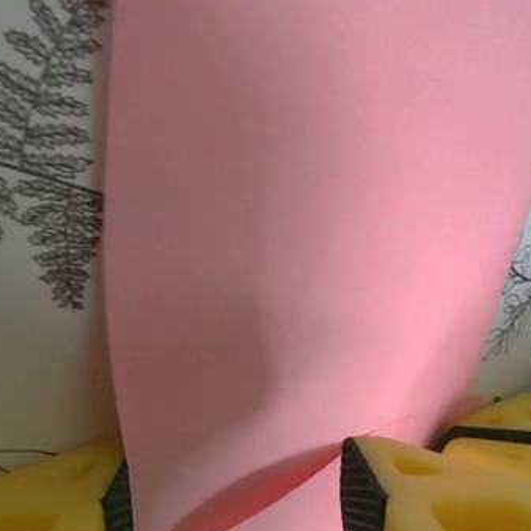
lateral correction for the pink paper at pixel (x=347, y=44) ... right
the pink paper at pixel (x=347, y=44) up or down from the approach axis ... up
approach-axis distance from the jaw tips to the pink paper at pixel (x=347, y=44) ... 3 centimeters
